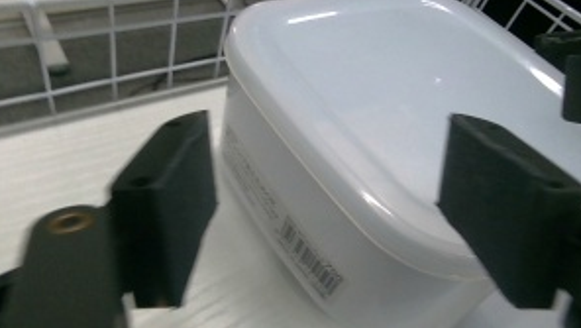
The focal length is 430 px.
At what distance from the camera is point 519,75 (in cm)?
30.8

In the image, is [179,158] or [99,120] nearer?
[179,158]

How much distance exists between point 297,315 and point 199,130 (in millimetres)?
267

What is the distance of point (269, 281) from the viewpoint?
0.35 m

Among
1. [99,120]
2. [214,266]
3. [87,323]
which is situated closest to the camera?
[87,323]

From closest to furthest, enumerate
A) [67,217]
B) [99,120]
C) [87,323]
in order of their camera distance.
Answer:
[87,323]
[67,217]
[99,120]

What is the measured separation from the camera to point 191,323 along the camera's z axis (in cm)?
31.9

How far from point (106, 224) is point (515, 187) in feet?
0.25

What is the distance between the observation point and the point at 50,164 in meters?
0.39

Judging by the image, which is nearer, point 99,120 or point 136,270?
point 136,270

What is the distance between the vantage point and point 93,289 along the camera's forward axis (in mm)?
61

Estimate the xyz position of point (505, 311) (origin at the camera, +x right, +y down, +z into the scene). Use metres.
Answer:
(0.208, 0.142, 0.407)

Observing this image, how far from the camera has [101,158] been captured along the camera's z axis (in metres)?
0.41

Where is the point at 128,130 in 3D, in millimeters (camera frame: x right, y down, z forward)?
(-163, -34, 433)

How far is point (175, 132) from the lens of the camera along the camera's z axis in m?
0.10

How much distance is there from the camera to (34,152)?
0.39 metres

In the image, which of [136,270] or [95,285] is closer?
[95,285]

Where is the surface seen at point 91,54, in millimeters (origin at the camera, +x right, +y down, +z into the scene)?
(-691, -382, 1482)

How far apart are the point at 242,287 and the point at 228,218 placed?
0.213ft

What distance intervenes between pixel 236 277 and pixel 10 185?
0.21 m

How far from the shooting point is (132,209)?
3.23 inches

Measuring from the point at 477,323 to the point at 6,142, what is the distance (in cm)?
46.3

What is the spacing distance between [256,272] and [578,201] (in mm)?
305
